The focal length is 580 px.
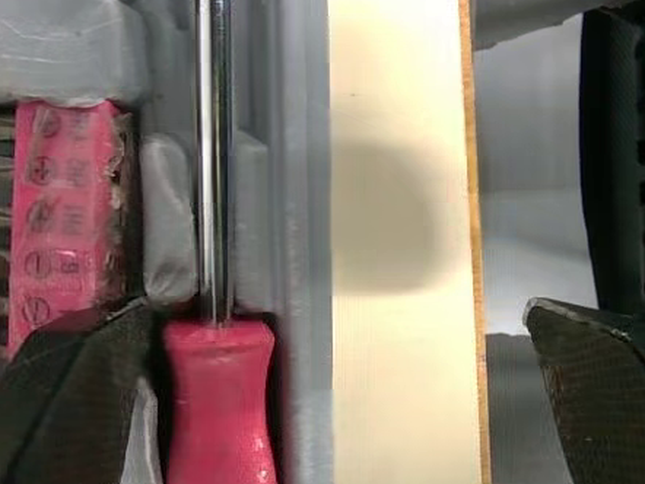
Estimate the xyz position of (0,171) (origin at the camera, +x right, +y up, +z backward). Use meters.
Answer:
(-0.055, 0.012, -0.095)

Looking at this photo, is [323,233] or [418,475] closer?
[323,233]

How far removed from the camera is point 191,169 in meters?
0.10

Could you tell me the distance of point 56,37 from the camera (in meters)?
0.10

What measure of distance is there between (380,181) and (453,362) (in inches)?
1.78

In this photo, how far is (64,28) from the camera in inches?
3.74

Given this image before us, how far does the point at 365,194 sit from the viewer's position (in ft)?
0.41

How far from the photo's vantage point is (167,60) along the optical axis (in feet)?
0.33

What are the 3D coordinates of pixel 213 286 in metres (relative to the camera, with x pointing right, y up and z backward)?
(-0.019, -0.008, -0.102)

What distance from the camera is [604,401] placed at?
8.1cm

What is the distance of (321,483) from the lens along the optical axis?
113mm

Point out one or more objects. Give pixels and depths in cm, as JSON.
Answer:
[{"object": "outermost screwdriver", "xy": [218, 449], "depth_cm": 10.0}]

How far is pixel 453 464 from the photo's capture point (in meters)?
0.14

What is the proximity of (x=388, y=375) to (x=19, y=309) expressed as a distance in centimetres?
7.7

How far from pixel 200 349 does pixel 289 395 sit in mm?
21

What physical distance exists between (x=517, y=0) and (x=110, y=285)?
25.7 centimetres

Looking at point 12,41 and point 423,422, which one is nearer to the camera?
point 12,41

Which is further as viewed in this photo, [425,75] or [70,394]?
[425,75]
